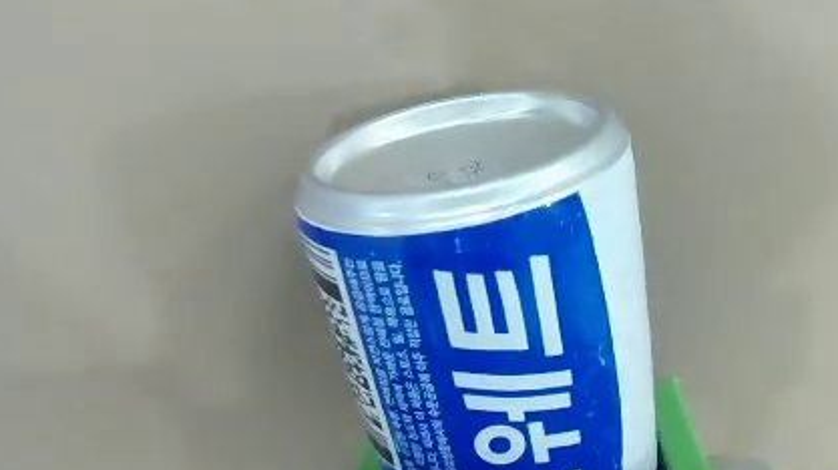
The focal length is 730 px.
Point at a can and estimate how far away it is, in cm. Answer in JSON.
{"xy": [469, 223], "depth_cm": 9.2}
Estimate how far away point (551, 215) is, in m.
0.093
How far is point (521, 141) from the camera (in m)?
0.105
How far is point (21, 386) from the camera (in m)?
0.146
